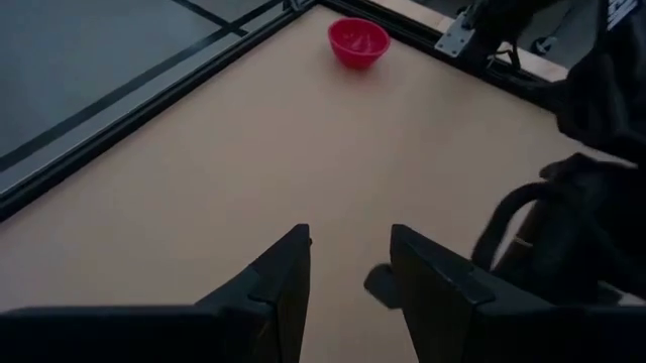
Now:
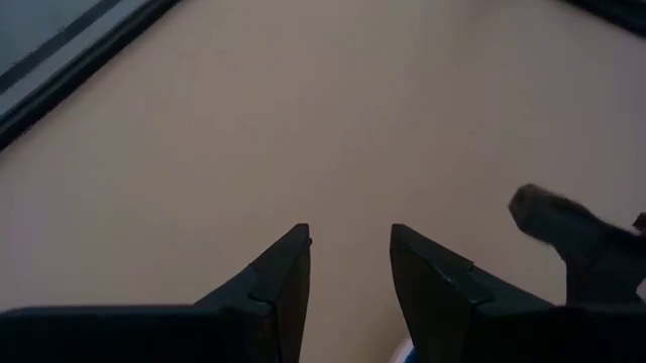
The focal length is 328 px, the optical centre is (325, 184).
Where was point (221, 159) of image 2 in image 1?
[208, 238]
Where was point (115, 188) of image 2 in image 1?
[102, 263]
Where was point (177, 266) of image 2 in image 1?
hidden
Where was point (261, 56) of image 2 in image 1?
[256, 144]
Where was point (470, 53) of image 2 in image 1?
[448, 145]
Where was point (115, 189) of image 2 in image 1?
[102, 264]
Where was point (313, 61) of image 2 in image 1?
[303, 149]
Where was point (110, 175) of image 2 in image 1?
[99, 251]
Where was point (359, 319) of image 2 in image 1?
out of view
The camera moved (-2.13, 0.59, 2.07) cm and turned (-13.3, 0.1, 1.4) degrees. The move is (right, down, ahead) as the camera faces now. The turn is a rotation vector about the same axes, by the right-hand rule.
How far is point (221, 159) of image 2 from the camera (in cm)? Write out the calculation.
Match in image 1: (208, 238)
Lens distortion: small
Without the rotation = (208, 238) rotated by (13.3, -0.1, -1.4) degrees = (209, 164)
Shift in x = 209 - 221 = -12 px
Pixels from centre = 209 - 325 = -116 px
Depth = (focal length * move right - pixels from centre * move ahead) / shift = (328 * (-2.13) - (-116) * 2.07) / (-12) = (-698.64 - (-240.12)) / (-12) = -458.52 / (-12) = 38.2 cm
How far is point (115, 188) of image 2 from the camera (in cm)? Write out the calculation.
Match in image 1: (102, 263)
Lens distortion: small
Without the rotation = (102, 263) rotated by (13.3, -0.1, -1.4) degrees = (109, 191)
Shift in x = 109 - 115 = -6 px, too small to triangulate
Depth ≈ 36.0 cm
